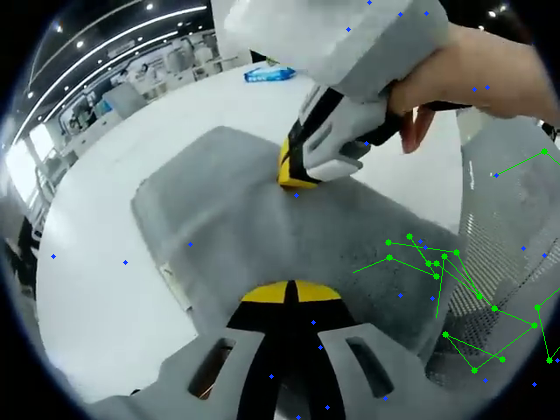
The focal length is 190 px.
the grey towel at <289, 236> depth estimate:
0.13 meters
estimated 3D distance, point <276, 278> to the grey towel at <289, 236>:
0.03 meters
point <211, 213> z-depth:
0.15 meters
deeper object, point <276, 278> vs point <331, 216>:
Point <331, 216>
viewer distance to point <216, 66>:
2.87 meters
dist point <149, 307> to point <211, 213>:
0.11 meters
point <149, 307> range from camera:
0.11 meters
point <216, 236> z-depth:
0.14 meters
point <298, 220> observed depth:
0.14 meters
